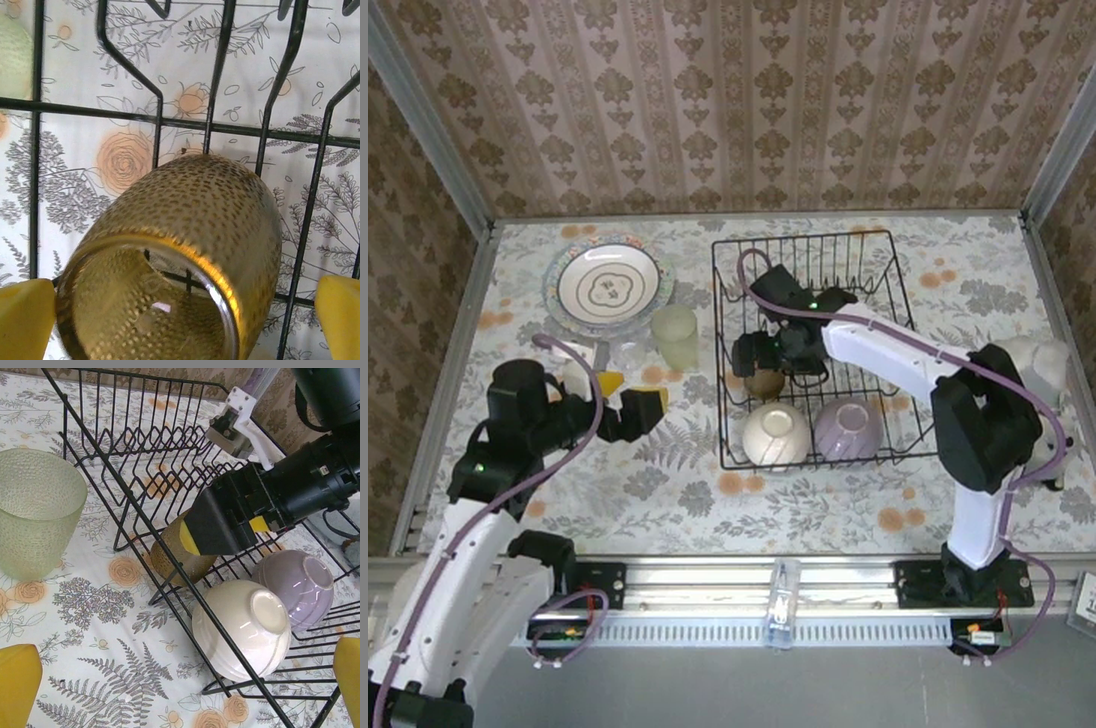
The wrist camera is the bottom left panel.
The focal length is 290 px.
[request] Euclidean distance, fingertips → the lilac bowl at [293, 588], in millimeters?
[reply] 304mm
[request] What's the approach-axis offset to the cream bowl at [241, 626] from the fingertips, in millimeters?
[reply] 155mm
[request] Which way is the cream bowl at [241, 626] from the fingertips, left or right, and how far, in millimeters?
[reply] 59mm to the right
